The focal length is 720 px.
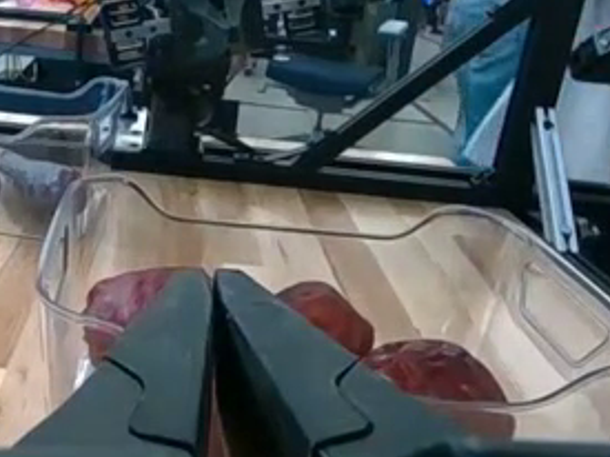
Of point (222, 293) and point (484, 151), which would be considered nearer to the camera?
point (222, 293)

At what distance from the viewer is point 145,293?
37.9 cm

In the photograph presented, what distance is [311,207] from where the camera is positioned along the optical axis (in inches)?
28.63

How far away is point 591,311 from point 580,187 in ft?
0.92

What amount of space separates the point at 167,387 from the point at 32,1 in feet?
6.76

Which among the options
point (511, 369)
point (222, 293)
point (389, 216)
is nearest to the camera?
point (222, 293)

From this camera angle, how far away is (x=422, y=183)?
2.647 ft

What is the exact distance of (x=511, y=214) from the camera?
0.82 metres

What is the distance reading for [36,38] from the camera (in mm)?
1622

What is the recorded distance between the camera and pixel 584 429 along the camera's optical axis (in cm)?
44.2

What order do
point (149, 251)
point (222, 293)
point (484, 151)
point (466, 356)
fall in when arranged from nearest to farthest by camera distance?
point (222, 293), point (466, 356), point (149, 251), point (484, 151)

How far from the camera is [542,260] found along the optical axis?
69.2 centimetres

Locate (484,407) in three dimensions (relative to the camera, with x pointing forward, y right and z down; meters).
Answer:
(0.338, 0.074, 0.076)

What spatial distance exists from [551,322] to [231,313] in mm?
529

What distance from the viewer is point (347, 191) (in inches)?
31.06

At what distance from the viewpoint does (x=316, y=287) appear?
0.41 meters

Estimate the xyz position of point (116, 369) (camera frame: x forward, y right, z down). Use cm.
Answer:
(7.2, -1.9, 1.4)

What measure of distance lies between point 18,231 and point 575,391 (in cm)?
40.6

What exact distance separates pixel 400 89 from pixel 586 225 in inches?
9.98

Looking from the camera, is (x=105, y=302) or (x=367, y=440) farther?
(x=105, y=302)

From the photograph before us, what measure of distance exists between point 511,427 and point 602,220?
0.54 meters

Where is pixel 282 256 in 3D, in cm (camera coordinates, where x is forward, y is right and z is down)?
(61.2, -2.1, 2.3)
